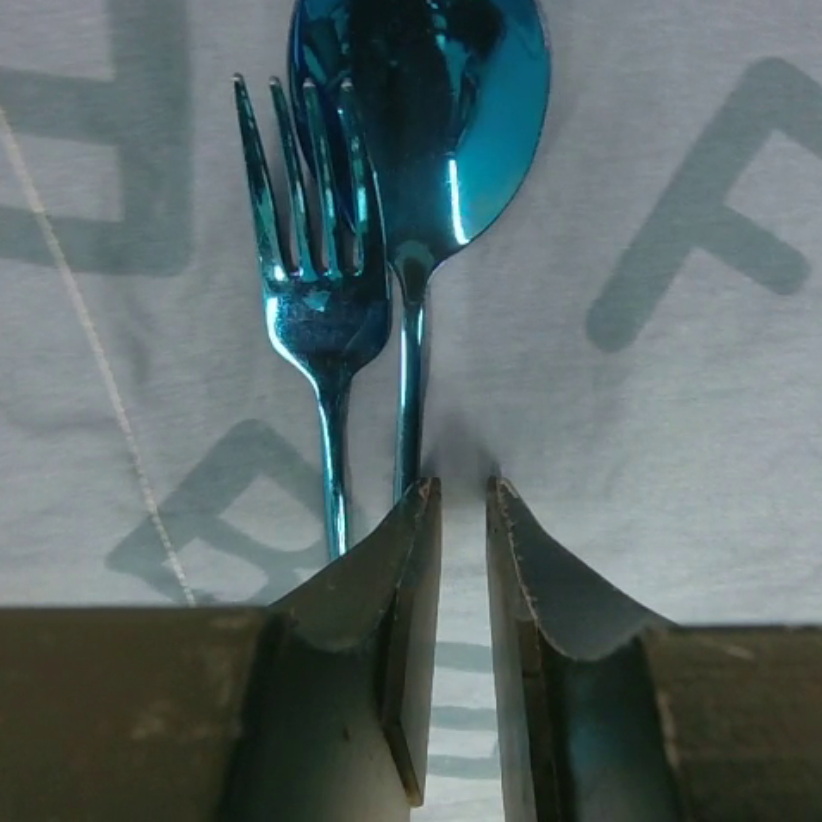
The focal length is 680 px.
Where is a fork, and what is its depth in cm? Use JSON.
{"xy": [328, 305], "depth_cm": 12.7}
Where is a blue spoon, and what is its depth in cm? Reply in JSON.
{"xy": [450, 71], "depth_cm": 10.7}
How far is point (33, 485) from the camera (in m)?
0.14
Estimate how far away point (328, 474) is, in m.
0.14
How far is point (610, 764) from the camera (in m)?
0.04
